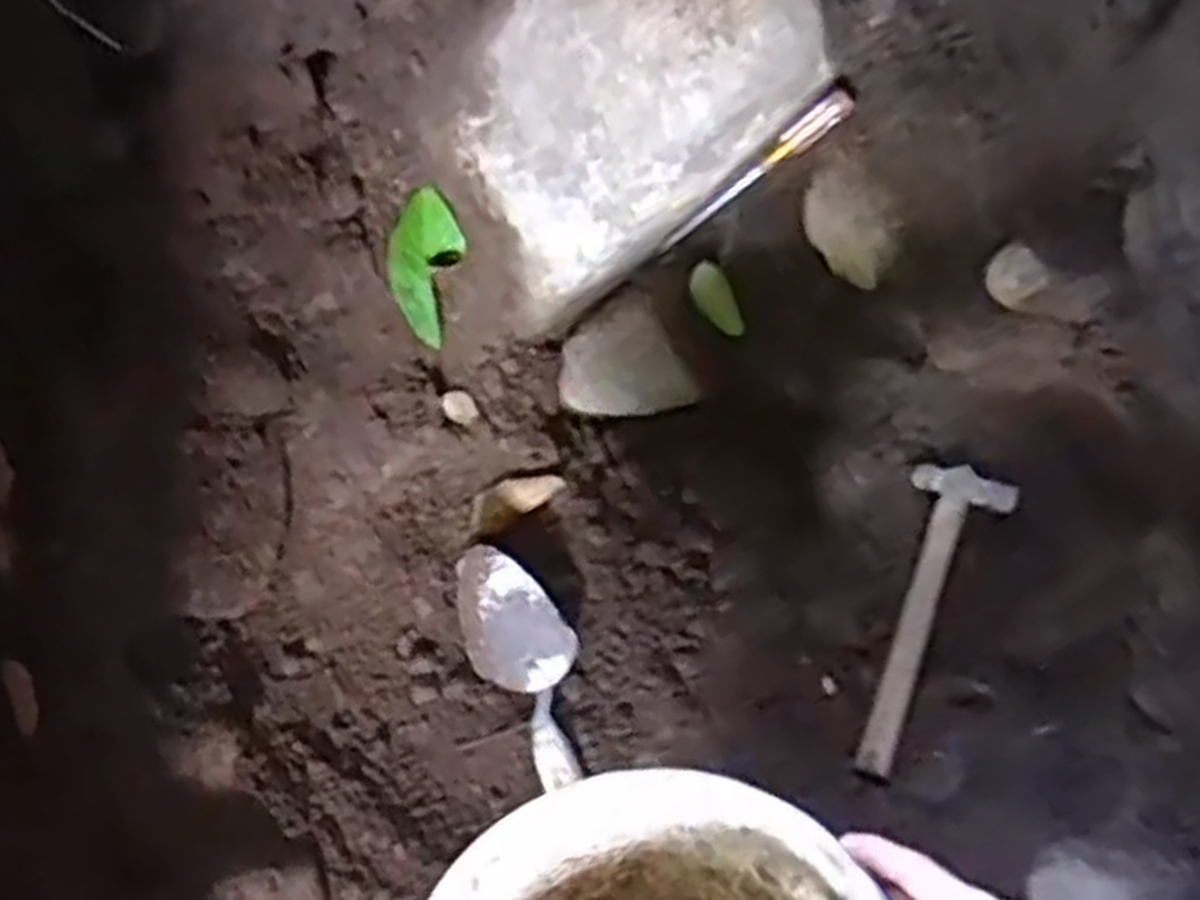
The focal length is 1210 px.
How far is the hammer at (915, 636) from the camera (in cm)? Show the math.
Edge pixels: (994, 478), (858, 772)
Actual size parallel to the image plane ≈ 26.7 cm
Size in the image = √((994 - 858)² + (772 - 478)²) = 324 px
Depth = focal length · actual size / size in the image = 1210 · 26.7 / 324 = 99.7 cm
